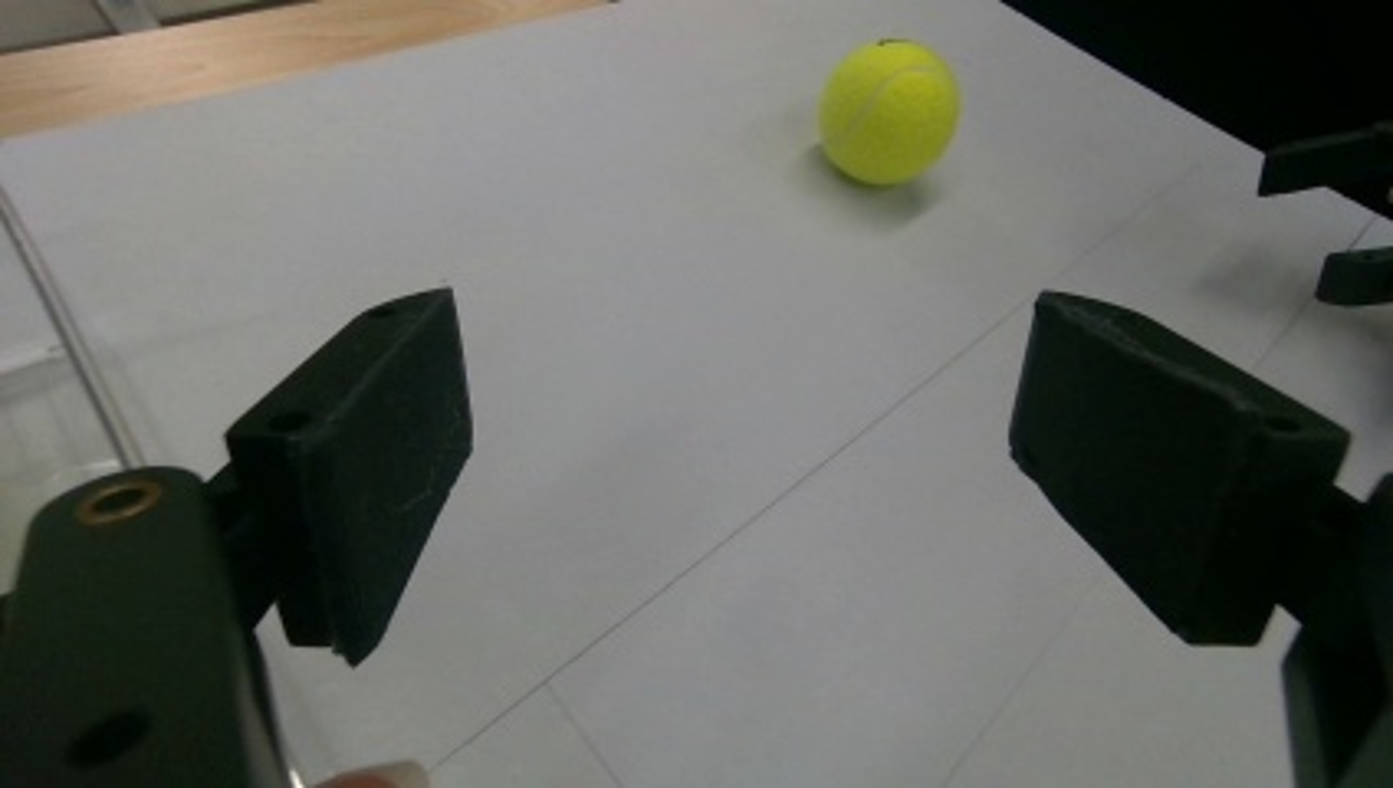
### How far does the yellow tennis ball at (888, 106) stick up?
The yellow tennis ball at (888, 106) rises 62 mm from the work surface.

